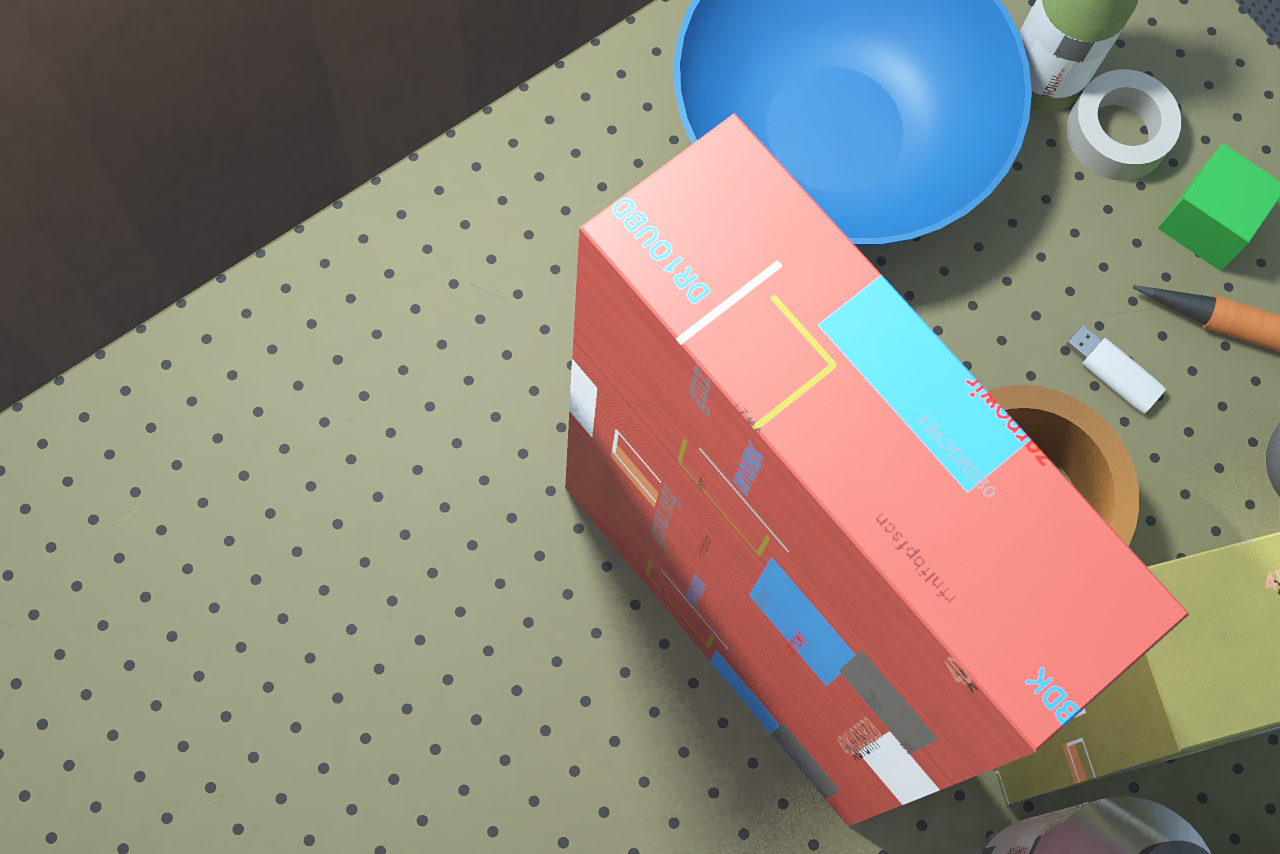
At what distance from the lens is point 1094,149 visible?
0.85 meters

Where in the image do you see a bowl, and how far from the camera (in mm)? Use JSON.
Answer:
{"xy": [865, 101], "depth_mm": 866}

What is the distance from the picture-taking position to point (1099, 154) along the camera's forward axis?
33.46 inches

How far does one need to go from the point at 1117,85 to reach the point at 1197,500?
20.9 centimetres

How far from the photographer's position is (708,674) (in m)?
0.78

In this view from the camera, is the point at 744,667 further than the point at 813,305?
Yes

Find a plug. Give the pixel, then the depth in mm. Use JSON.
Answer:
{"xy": [1116, 369], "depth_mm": 828}

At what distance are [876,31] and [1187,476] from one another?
10.49 inches

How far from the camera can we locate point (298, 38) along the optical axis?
41.40 inches

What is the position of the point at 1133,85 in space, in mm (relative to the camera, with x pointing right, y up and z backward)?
(245, 169, -860)

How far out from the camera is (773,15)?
85.9cm

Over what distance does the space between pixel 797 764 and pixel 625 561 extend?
12.0cm

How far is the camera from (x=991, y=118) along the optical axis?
0.83 m

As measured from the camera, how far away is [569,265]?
2.743 feet

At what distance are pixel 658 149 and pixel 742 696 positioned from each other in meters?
0.27

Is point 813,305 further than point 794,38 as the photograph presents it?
No

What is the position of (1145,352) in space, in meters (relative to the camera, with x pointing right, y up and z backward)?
(0.245, 0.036, -0.840)

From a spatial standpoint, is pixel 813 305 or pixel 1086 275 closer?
pixel 813 305

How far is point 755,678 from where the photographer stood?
2.378 feet
